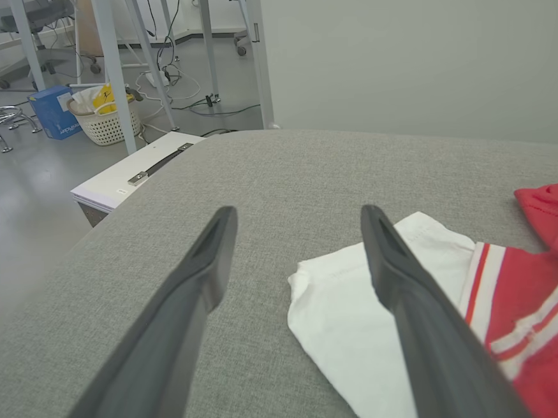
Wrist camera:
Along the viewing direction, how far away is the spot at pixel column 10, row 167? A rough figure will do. around 1.3m
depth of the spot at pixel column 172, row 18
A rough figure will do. around 2.6m
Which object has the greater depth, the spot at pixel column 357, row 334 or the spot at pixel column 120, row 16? the spot at pixel column 120, row 16
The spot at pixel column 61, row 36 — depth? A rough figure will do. around 2.4m
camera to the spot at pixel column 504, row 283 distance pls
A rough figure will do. around 0.2m
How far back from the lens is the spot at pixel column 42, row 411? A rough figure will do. around 0.2m
